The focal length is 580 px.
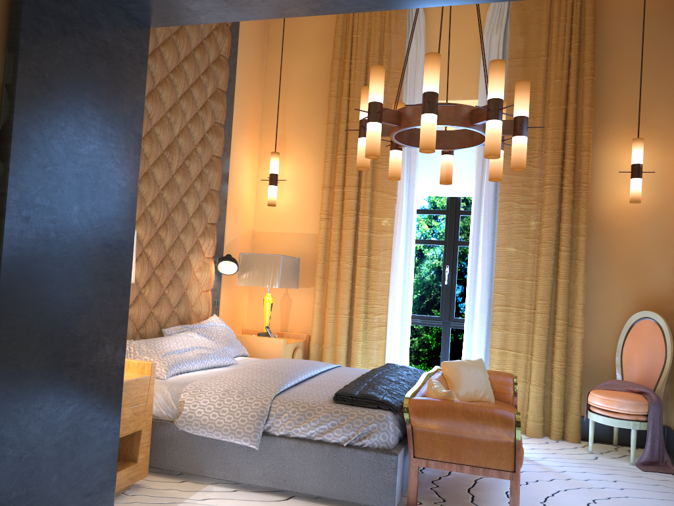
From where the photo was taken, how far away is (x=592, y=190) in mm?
5130

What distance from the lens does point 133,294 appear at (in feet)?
13.2

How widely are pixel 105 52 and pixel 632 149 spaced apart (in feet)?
14.3

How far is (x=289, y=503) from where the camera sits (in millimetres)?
3144

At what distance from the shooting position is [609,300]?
16.5 feet

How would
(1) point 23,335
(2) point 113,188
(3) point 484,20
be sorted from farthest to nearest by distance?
(3) point 484,20 → (2) point 113,188 → (1) point 23,335

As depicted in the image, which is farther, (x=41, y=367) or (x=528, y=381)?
(x=528, y=381)

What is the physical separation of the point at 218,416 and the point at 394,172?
197cm

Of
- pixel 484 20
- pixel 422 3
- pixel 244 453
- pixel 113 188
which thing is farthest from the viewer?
pixel 484 20

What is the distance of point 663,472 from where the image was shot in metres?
4.15

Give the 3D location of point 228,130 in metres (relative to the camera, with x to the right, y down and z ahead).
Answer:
(-0.99, -1.23, 5.31)

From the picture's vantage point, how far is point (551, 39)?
5142 millimetres

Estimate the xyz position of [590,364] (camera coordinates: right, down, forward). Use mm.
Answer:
(2201, 861, 5061)

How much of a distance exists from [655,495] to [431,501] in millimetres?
1508

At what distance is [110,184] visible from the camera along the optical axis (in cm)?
201

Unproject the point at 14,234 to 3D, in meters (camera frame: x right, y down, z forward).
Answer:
(-0.90, -0.09, 1.64)

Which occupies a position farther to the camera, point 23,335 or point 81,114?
point 81,114

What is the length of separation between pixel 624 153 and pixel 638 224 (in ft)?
2.05

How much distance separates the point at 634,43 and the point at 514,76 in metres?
1.04

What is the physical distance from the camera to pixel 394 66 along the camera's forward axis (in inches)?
218

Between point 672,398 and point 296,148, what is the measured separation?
4.07m

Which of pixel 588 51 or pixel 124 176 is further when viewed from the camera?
pixel 588 51

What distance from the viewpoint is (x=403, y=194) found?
545cm
